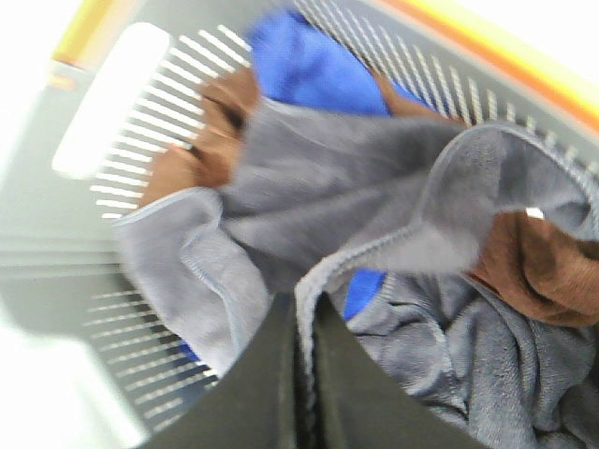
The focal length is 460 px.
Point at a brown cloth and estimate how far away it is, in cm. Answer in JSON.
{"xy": [542, 267], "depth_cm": 24.2}
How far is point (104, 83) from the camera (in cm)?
29.3
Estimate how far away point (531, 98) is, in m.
0.178
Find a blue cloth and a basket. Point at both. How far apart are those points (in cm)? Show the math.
Blue cloth: pixel (308, 65), depth ~ 30.7 cm
Basket: pixel (56, 270), depth ~ 32.6 cm
Offset in the image plane ~ 22.4 cm
Depth offset = 32.6 - 30.7 = 1.9 cm
Total distance = sqrt(offset in the image plane**2 + depth offset**2) = sqrt(22.4**2 + 1.9**2) = 22.5 cm
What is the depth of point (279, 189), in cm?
31.8
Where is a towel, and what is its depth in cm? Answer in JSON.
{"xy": [357, 178], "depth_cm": 30.9}
